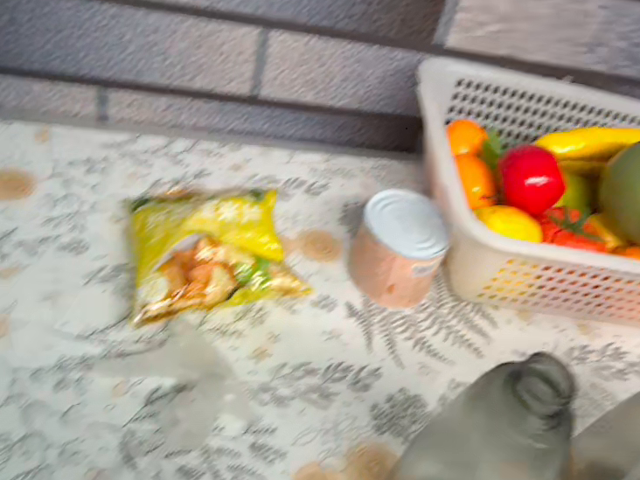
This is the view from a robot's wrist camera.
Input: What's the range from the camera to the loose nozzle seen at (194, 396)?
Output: Roughly 40.8 centimeters
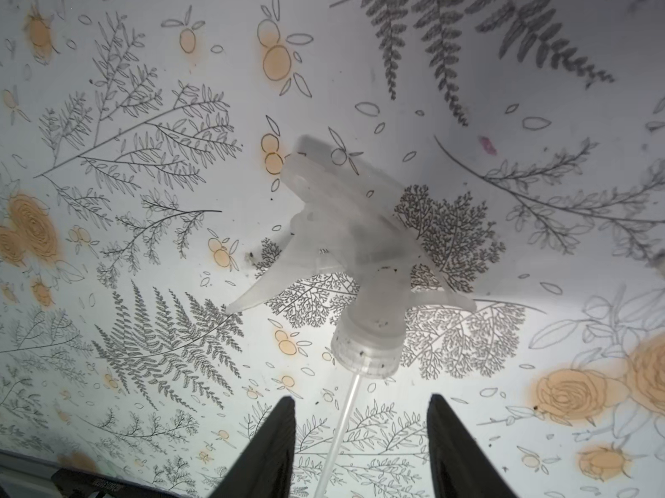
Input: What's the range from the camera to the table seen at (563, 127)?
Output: Roughly 8.6 centimeters
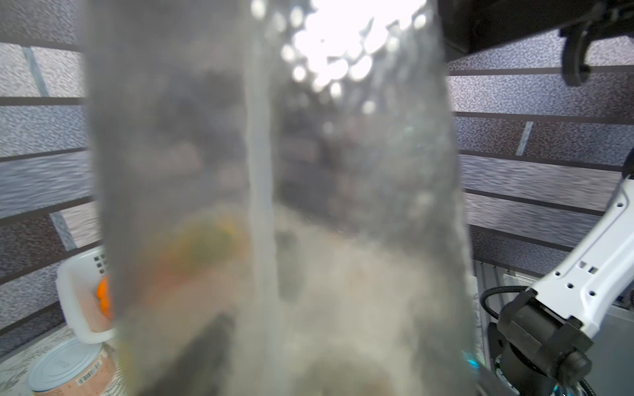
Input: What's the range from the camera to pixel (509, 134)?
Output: Roughly 51.0 centimeters
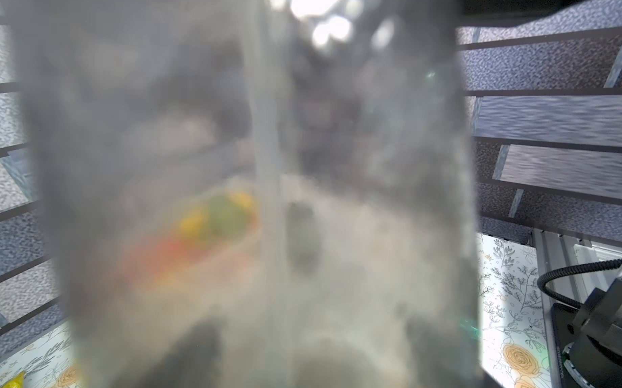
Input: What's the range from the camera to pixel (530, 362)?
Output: Roughly 30.8 centimeters
